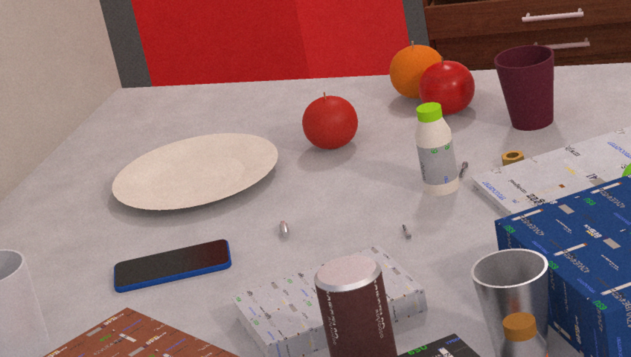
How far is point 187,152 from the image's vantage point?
6.814 feet

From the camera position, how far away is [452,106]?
6.625 ft

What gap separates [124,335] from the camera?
164.1cm

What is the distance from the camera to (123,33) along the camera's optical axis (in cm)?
533.3

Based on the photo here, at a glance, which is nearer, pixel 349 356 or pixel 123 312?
pixel 349 356

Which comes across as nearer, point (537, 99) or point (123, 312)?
point (123, 312)

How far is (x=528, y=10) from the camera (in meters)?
3.472

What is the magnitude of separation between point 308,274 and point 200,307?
0.436 feet

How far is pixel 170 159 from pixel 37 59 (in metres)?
0.266

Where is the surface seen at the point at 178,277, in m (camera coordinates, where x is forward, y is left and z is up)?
(1.759, 0.161, -0.116)

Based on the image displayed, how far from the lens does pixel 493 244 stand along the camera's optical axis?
1.699 metres

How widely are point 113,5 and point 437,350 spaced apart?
4427 mm

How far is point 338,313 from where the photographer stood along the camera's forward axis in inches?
56.66

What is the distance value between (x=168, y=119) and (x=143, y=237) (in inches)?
15.02

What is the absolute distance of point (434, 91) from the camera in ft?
6.606

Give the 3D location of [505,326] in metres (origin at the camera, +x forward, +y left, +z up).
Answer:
(1.371, -0.174, -0.135)

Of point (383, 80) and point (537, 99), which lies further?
point (383, 80)
